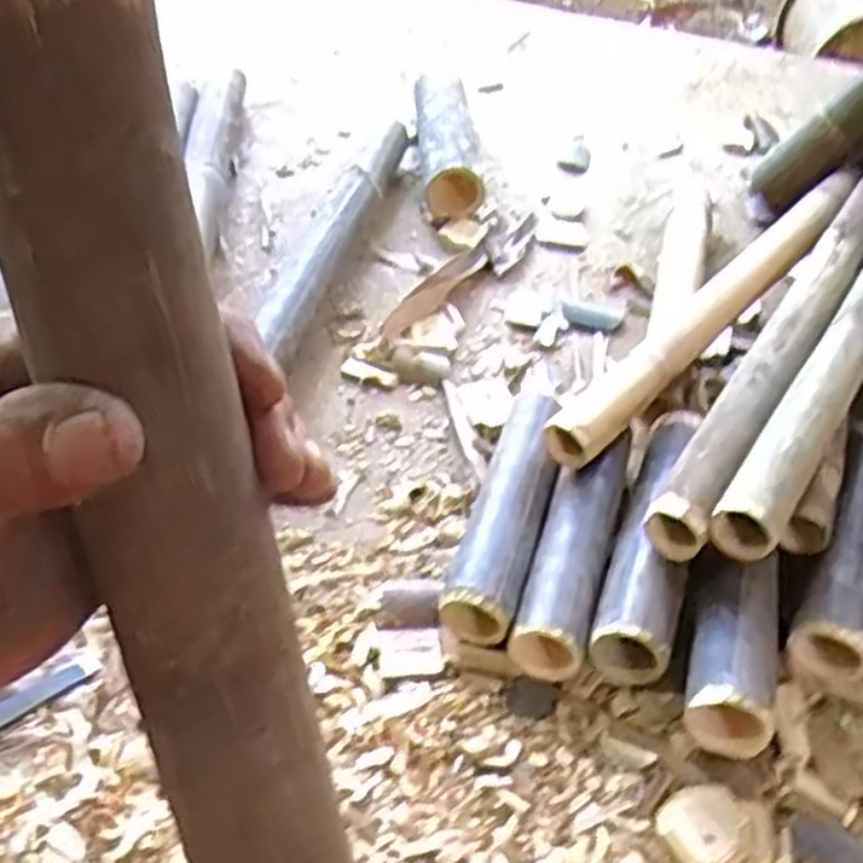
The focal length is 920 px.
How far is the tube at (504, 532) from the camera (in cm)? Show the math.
Opposite edges: (546, 393), (466, 642)
True size ≈ 22.0 cm
Apparent size = √((546 - 466)² + (642 - 393)²) = 262 px
Distance = focal length × true size / apparent size = 920 × 22.0 / 262 = 77.3 cm
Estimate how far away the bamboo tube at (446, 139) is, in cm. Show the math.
Opposite edges: (442, 78), (457, 220)
True size ≈ 18.3 cm
Apparent size = √((457 - 442)² + (220 - 78)²) = 143 px
Distance = focal length × true size / apparent size = 920 × 18.3 / 143 = 117.7 cm
